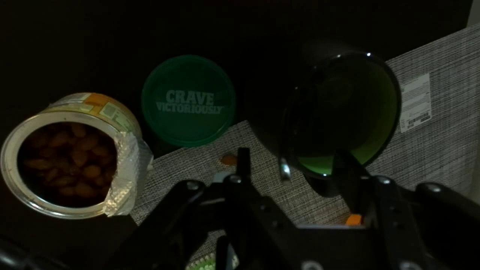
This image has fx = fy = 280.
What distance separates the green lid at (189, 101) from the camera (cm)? The camera is separated from the green lid at (189, 101) by 25.4 centimeters.
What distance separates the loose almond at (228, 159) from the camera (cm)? The camera is separated from the loose almond at (228, 159) by 28.6 centimeters.
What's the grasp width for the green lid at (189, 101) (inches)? The green lid at (189, 101) is roughly 3.3 inches across.
